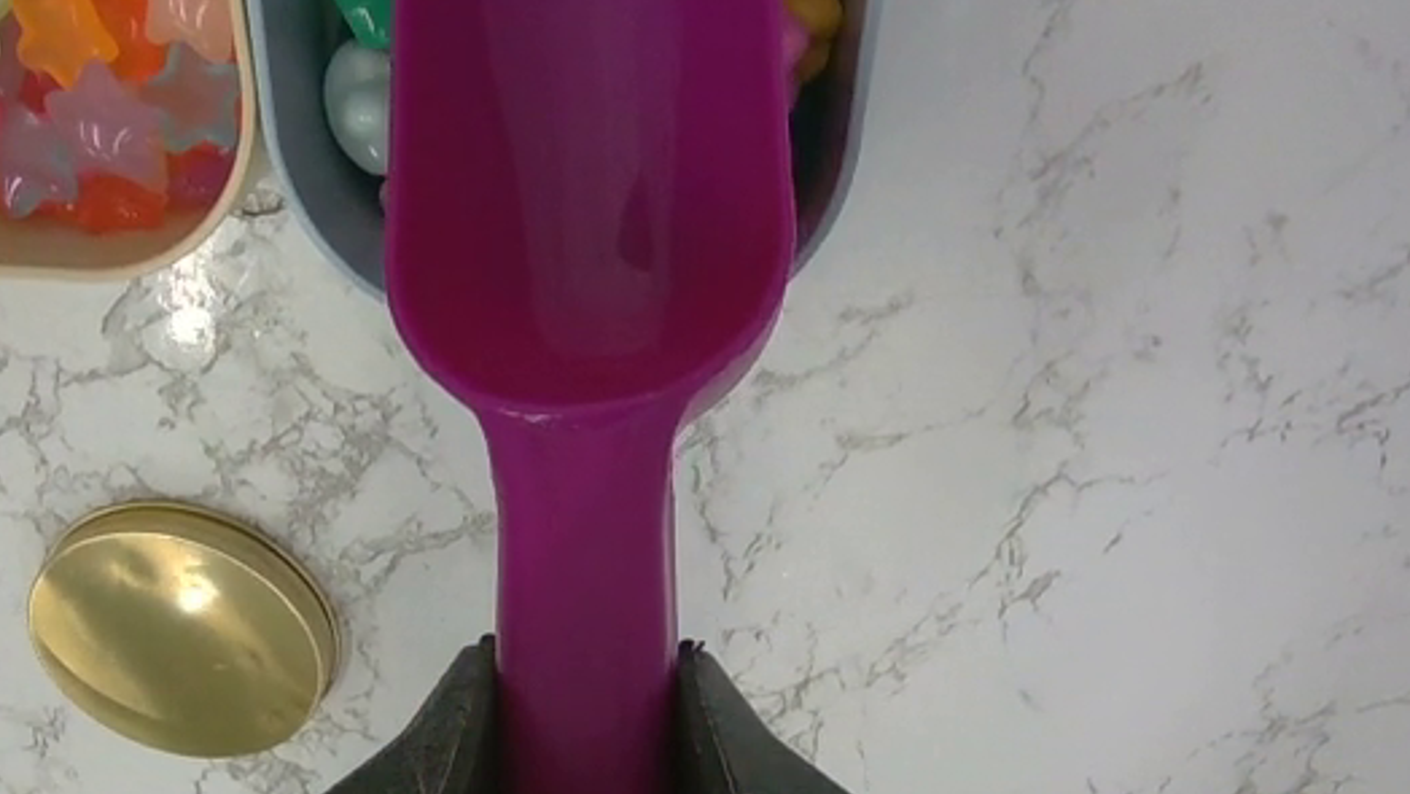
**What's the minimum gripper opening that fits around the gold lid? Give it in inches. Reply in plain English.**
3.2 inches or so.

**Distance from camera: which is greater, the gold lid or the gummy tray at column 297, row 25? Reply in plain English.**
Farther: the gold lid

**Range to the purple scoop? Give it in inches. Reply in plain English.**
It's 4.8 inches away.

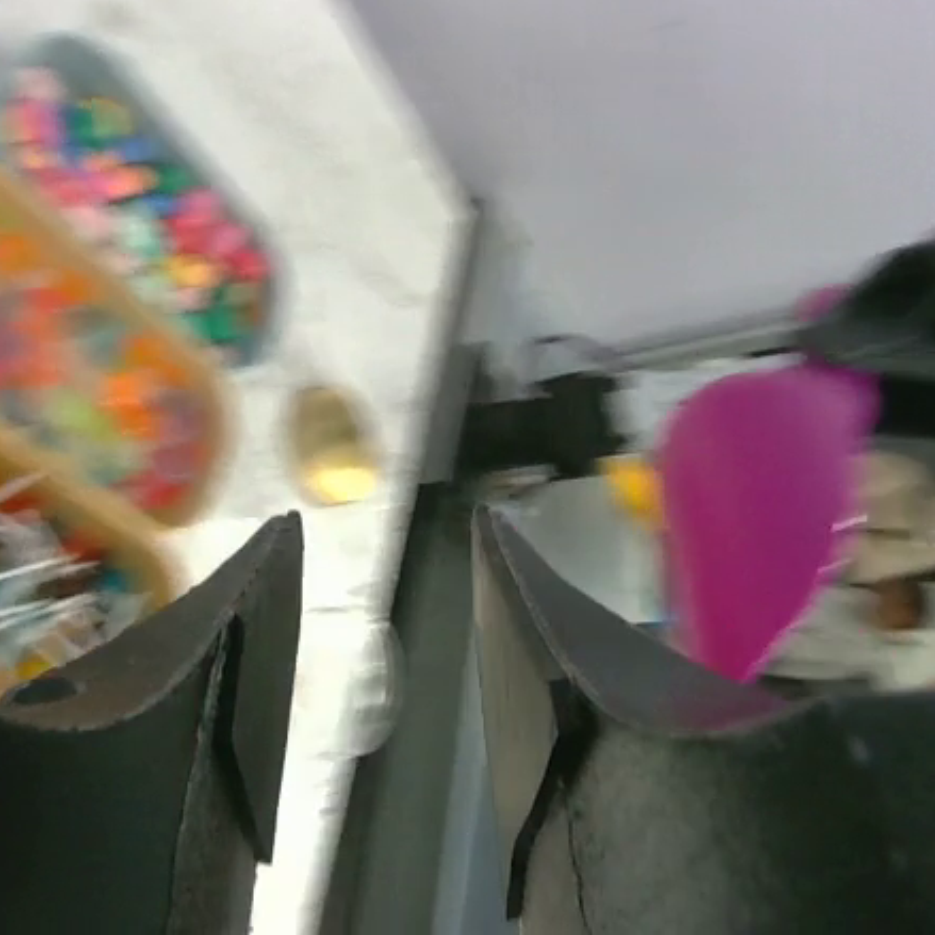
**Distance from camera: which is greater, the gummy tray at column 133, row 188 or the purple scoop at column 761, row 446? Reply in plain English.**
Farther: the gummy tray

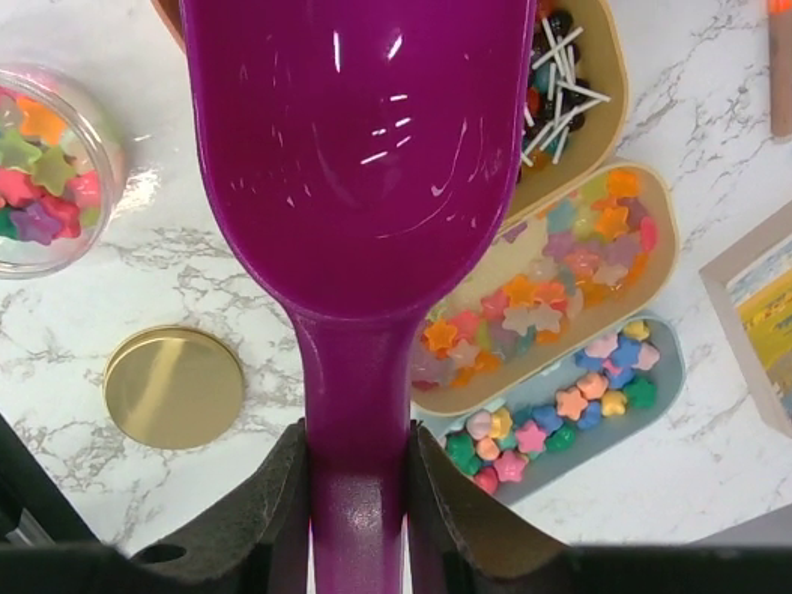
**Distance from camera: which is greater, the pastel tray at column 537, row 391 or the scoop? Reply in plain English.**
Farther: the pastel tray

